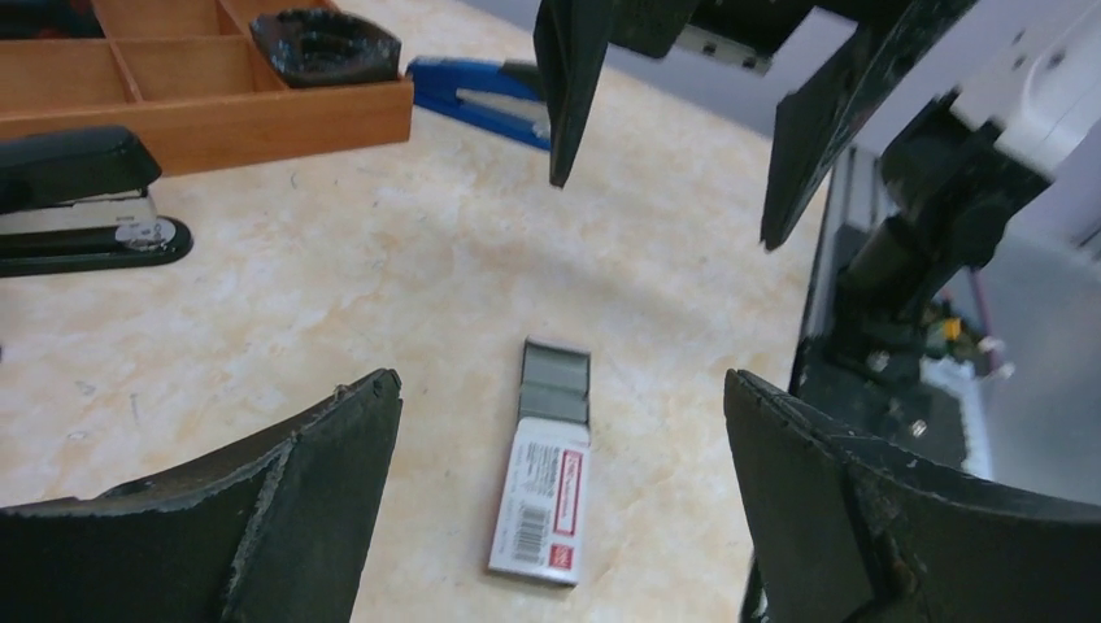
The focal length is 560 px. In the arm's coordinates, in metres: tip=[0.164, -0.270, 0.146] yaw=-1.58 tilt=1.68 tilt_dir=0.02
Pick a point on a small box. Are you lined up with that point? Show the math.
Small box: at (540, 518)
Going straight down, the gripper lands at: (500, 569)
Offset right in the picture ≈ 0.016 m
Offset up in the picture ≈ 0.024 m
Picture right, in the arm's axes = (cos(yaw), sin(yaw)) = (cos(-1.58), sin(-1.58)) = (-0.009, -1.000)
Picture up, in the arm's axes = (-sin(yaw), cos(yaw)) = (1.000, -0.009)
Move = offset right * picture right + offset up * picture up = 0.016 * (-0.009, -1.000) + 0.024 * (1.000, -0.009) = (0.024, -0.016) m
Goal = tip + move = (0.164, -0.270) + (0.024, -0.016) = (0.188, -0.286) m
Length of the move = sqrt(0.024^2 + (-0.016)^2) = 0.029 m
Lined up (within 0.02 m)? 0.029 >= 0.02, so no
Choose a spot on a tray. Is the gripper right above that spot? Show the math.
Tray: at (173, 78)
Going straight down, the gripper lands at: (500, 569)
Offset right in the picture ≈ -0.266 m
Offset up in the picture ≈ 0.307 m
Picture right, in the arm's axes = (cos(yaw), sin(yaw)) = (cos(-1.58), sin(-1.58)) = (-0.009, -1.000)
Picture up, in the arm's axes = (-sin(yaw), cos(yaw)) = (1.000, -0.009)
Move = offset right * picture right + offset up * picture up = -0.266 * (-0.009, -1.000) + 0.307 * (1.000, -0.009) = (0.309, 0.263) m
Goal = tip + move = (0.164, -0.270) + (0.309, 0.263) = (0.473, -0.007) m
Length of the move = sqrt(0.309^2 + 0.263^2) = 0.406 m
Lined up (within 0.02 m)? 0.406 >= 0.02, so no
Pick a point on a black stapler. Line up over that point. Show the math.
Black stapler: at (82, 223)
Going straight down, the gripper lands at: (500, 569)
Offset right in the picture ≈ -0.233 m
Offset up in the picture ≈ 0.143 m
Picture right, in the arm's axes = (cos(yaw), sin(yaw)) = (cos(-1.58), sin(-1.58)) = (-0.009, -1.000)
Picture up, in the arm's axes = (-sin(yaw), cos(yaw)) = (1.000, -0.009)
Move = offset right * picture right + offset up * picture up = -0.233 * (-0.009, -1.000) + 0.143 * (1.000, -0.009) = (0.145, 0.232) m
Goal = tip + move = (0.164, -0.270) + (0.145, 0.232) = (0.309, -0.038) m
Length of the move = sqrt(0.145^2 + 0.232^2) = 0.274 m
Lined up to begin with (within 0.02 m)? 0.274 >= 0.02, so no
